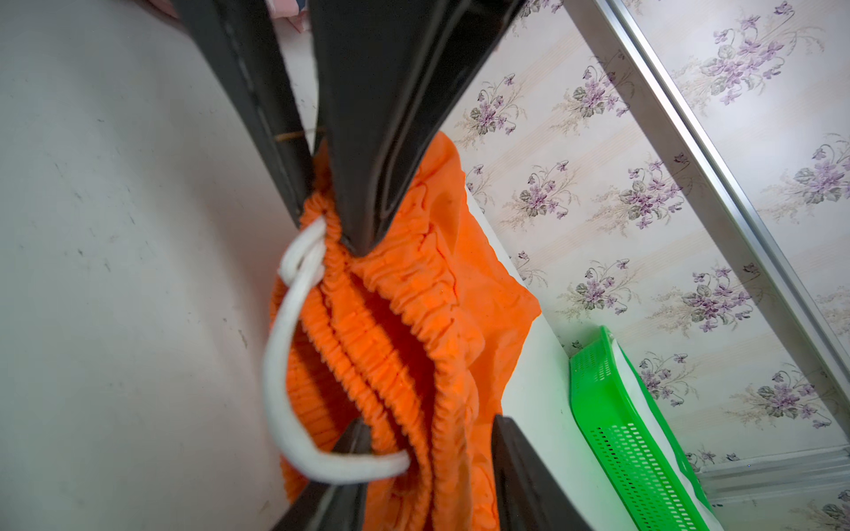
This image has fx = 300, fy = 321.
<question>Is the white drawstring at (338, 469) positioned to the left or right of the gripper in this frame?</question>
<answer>left</answer>
